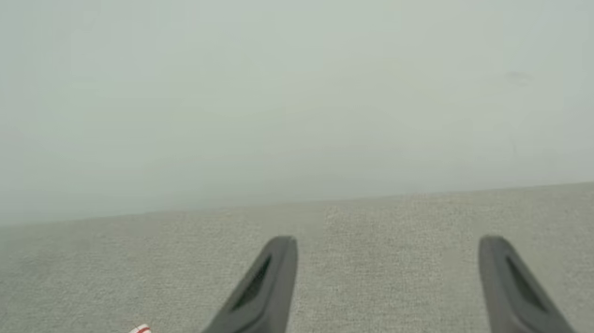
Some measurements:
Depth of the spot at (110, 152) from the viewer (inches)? 29 inches
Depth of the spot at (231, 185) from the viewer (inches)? 28 inches
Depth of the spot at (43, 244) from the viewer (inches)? 21 inches
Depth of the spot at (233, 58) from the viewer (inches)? 25 inches
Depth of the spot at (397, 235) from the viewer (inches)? 16 inches
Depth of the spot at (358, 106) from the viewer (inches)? 25 inches
